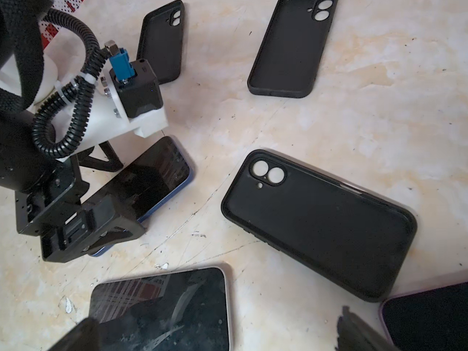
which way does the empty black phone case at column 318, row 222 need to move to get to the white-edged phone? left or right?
Left
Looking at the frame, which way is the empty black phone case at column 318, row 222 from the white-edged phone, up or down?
Up
